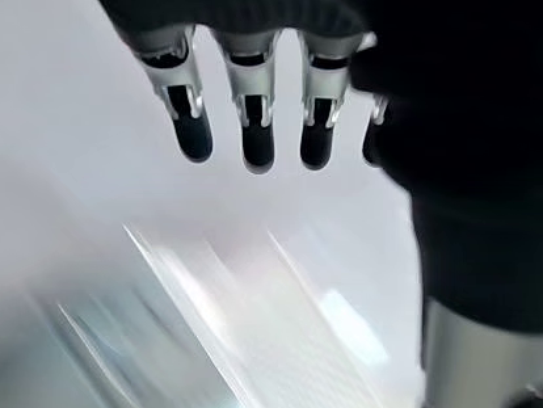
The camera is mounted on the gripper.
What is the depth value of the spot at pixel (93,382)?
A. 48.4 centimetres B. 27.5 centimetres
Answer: A. 48.4 centimetres
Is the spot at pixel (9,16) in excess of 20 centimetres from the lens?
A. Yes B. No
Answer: A. Yes
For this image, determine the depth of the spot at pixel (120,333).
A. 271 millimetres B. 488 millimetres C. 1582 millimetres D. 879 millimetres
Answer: B. 488 millimetres
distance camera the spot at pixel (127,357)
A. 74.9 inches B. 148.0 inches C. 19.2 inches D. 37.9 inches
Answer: C. 19.2 inches
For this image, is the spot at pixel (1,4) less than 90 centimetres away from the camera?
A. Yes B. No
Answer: A. Yes
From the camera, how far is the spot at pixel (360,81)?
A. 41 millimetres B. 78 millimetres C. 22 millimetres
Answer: B. 78 millimetres
